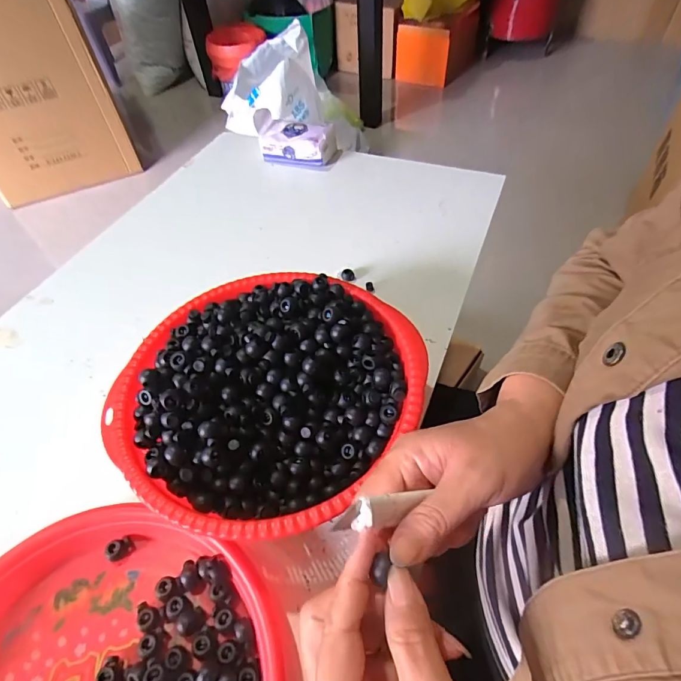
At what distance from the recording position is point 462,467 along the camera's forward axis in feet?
0.722

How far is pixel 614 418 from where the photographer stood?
0.636 ft

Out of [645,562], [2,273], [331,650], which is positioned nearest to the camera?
[645,562]

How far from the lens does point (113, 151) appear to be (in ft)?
5.340

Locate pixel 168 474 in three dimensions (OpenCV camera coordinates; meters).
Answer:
(-0.120, 0.094, 0.298)

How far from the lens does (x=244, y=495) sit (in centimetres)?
30.0

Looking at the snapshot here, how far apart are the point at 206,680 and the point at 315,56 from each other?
2358 mm

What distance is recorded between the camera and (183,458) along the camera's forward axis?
0.998 feet

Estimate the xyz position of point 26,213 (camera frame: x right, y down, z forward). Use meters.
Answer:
(-1.174, -0.475, 1.597)

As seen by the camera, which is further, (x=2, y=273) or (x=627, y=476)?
(x=2, y=273)

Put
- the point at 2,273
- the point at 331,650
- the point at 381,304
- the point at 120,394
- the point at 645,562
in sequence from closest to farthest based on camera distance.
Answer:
the point at 645,562 → the point at 331,650 → the point at 120,394 → the point at 381,304 → the point at 2,273

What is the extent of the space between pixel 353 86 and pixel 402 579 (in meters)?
2.678

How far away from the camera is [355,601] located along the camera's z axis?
0.618 ft

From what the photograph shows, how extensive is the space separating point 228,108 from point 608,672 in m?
1.611

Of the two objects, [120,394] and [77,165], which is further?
[77,165]

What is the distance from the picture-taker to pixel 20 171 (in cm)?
150.7

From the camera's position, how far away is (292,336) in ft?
1.149

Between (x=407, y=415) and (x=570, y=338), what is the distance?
12.2 cm

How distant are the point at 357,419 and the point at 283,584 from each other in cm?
13.5

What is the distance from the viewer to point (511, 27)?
1990 mm

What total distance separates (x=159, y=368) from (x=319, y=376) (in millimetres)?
130

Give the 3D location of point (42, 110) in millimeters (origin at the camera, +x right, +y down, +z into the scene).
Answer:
(-988, -763, 1418)

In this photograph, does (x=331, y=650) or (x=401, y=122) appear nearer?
(x=331, y=650)
